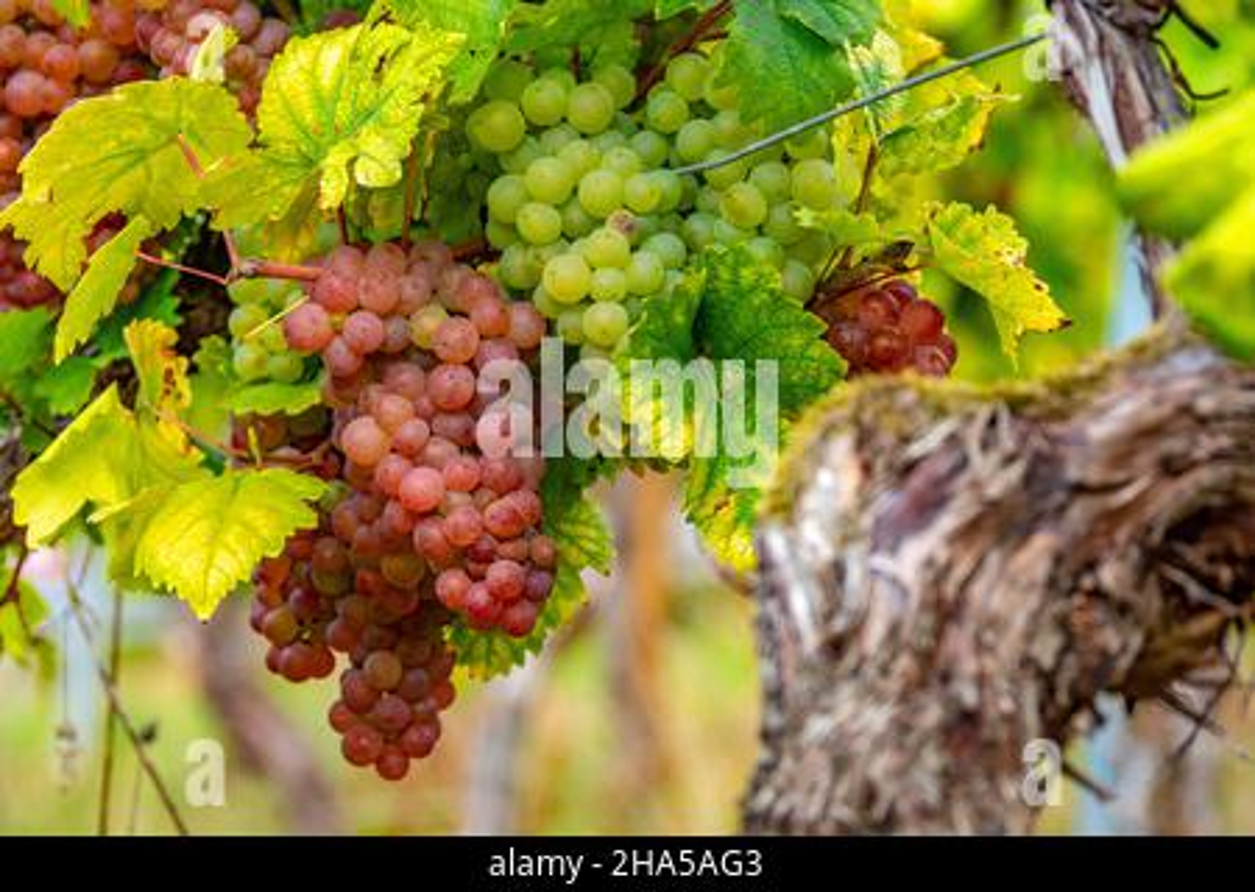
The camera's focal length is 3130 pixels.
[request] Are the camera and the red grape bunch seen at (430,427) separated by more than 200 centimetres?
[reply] no
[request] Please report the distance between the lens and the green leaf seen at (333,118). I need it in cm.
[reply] 95.3 centimetres
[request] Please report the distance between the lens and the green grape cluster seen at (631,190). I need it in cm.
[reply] 96.5 centimetres
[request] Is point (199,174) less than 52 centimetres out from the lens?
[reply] no
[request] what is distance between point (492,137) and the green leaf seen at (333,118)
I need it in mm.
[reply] 53 millimetres
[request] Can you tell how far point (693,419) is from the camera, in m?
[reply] 0.944 metres
